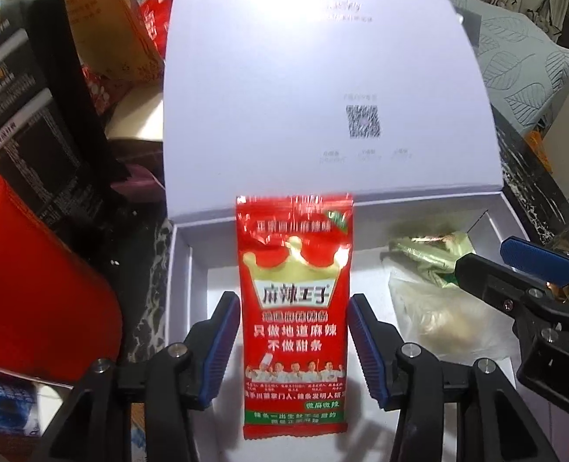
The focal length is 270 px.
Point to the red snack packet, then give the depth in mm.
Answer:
(294, 318), 116 mm

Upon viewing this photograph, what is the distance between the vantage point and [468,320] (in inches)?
5.78

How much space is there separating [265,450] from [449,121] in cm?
23.0

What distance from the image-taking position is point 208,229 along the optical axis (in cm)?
14.1

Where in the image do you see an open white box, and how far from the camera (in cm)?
(180, 282), 13.3 cm

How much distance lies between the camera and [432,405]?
5.1 centimetres

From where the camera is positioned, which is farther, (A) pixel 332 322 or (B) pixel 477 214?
(B) pixel 477 214

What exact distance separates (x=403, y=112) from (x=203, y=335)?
0.15 m

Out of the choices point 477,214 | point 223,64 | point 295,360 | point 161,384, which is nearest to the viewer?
point 161,384

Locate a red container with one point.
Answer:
[18,282]

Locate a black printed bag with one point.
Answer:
[8,108]

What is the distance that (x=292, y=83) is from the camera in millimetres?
131

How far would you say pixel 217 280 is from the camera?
175 millimetres

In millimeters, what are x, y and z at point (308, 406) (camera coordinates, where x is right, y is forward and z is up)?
(11, 103, -80)

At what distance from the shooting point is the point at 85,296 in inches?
4.84

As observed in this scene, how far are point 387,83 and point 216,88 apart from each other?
0.10 meters

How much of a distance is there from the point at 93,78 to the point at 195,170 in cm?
19.7

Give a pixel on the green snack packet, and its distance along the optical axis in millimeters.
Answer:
(428, 254), 157 millimeters

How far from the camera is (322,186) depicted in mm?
137

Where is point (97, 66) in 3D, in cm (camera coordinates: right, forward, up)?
(-15.2, 14.5, 13.2)

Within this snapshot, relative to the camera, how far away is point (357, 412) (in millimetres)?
128

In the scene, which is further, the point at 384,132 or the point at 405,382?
the point at 384,132
